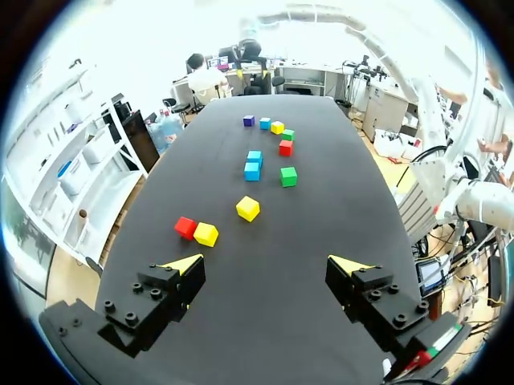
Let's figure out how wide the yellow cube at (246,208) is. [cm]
~4.0 cm.
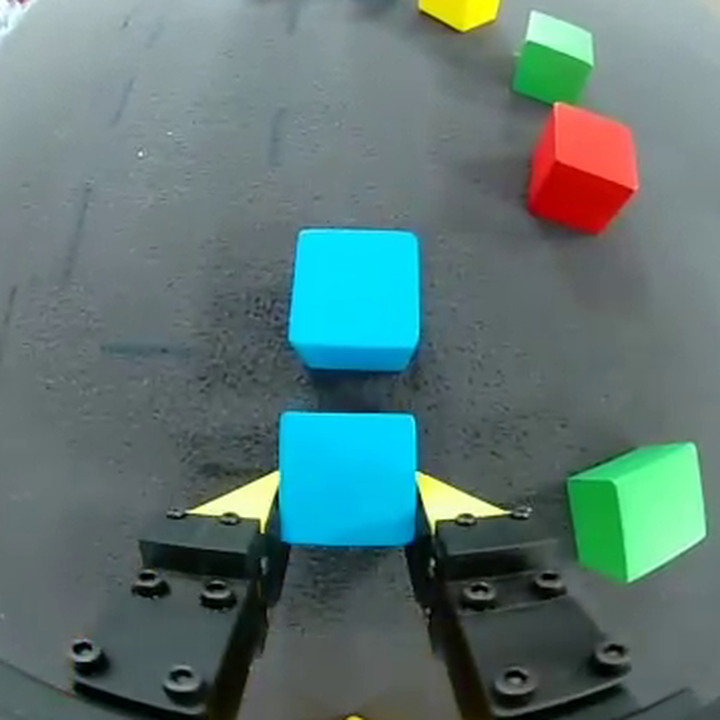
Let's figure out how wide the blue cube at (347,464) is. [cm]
~2.9 cm.
